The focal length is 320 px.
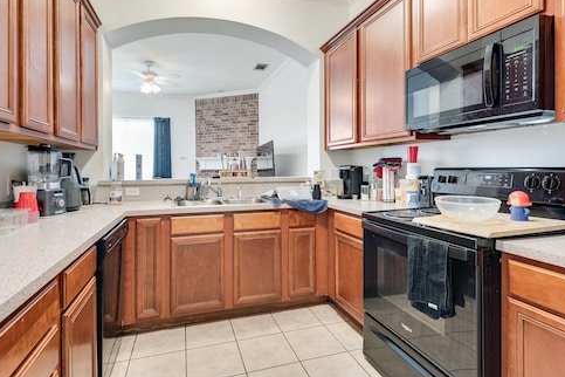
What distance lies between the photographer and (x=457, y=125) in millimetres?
1739

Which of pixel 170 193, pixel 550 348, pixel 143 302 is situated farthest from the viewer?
pixel 170 193

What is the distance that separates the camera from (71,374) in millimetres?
1150

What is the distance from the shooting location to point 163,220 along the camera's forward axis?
7.35 feet

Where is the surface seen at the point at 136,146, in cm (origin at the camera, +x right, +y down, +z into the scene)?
(-315, -90, 676)

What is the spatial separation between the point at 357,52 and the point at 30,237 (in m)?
2.40

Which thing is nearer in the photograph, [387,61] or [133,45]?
[387,61]

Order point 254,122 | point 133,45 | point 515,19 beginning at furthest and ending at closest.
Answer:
point 254,122 → point 133,45 → point 515,19

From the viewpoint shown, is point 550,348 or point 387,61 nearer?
point 550,348

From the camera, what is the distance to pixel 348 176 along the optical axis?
2839 mm

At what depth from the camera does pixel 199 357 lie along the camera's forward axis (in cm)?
199

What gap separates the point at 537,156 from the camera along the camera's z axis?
5.32ft

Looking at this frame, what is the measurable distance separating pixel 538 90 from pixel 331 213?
4.95ft

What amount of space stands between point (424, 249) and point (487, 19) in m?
1.13

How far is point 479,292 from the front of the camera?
4.07 ft

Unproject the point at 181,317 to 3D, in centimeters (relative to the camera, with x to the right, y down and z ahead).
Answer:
(-73, 93, 236)

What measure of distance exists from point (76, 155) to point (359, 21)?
2.48 meters

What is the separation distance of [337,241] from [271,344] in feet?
2.76

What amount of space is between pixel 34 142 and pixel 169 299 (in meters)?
1.33

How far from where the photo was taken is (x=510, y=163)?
1.74 meters

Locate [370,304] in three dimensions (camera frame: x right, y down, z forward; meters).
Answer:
(0.50, 0.66, 1.90)

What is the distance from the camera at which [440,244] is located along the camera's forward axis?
1.37 metres

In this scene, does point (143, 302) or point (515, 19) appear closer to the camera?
point (515, 19)
